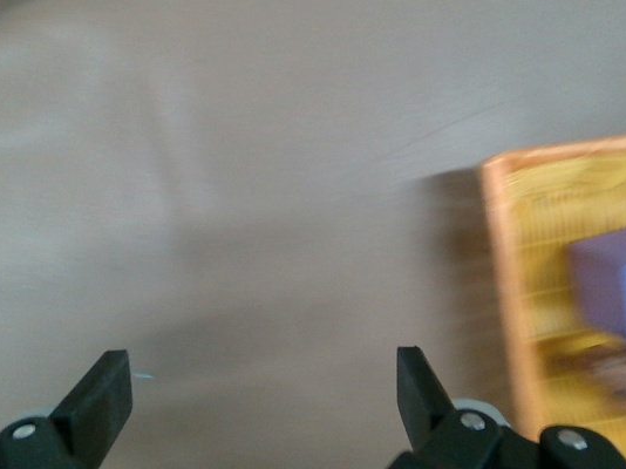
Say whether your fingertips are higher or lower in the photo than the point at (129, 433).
higher
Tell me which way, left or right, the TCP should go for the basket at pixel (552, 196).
right
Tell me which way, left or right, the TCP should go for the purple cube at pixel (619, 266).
right
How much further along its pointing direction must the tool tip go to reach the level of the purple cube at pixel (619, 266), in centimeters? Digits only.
12.4
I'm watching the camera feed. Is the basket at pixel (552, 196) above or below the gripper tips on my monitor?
above
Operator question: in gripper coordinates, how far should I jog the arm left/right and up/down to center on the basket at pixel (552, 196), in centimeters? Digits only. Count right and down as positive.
[21.0, -3.3]
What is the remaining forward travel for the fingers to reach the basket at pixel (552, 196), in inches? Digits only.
7.3
